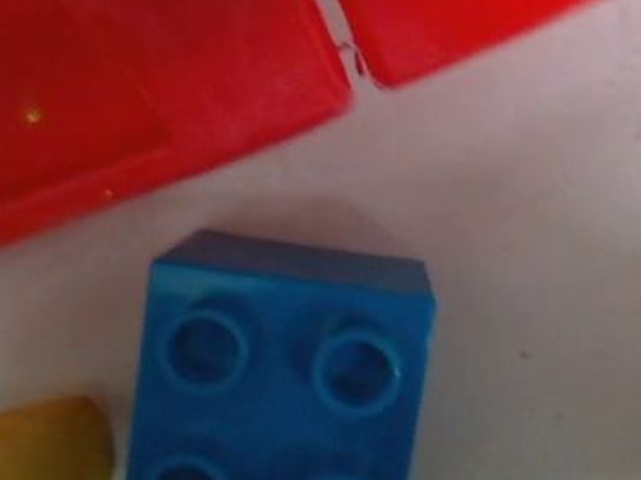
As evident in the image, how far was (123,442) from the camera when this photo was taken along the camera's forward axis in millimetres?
102

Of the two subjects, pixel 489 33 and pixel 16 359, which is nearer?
pixel 489 33

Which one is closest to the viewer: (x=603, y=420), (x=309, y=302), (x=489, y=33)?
(x=489, y=33)

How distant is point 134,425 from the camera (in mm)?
79

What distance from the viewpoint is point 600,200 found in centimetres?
8.9

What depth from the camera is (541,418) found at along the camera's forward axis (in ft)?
0.32

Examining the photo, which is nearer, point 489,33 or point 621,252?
point 489,33

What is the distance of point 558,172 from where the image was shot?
0.09 metres

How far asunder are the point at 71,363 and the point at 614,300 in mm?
75

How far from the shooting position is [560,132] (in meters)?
0.09

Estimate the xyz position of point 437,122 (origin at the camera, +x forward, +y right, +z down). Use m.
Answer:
(0.089, 0.016, -0.016)

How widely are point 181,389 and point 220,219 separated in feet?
0.09

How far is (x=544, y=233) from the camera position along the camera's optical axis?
0.298 ft

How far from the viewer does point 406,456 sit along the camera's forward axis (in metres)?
0.08

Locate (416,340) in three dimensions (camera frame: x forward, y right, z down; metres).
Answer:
(0.075, 0.011, 0.011)

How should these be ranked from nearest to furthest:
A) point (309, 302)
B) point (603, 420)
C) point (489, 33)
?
point (489, 33) → point (309, 302) → point (603, 420)

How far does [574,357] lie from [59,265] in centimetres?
7.2

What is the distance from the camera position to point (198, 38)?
49mm

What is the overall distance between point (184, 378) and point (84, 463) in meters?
0.03

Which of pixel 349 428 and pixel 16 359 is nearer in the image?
pixel 349 428

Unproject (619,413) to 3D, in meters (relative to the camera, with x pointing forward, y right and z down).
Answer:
(0.095, 0.042, 0.025)

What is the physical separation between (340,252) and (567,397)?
38 millimetres

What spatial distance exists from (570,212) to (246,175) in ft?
0.14
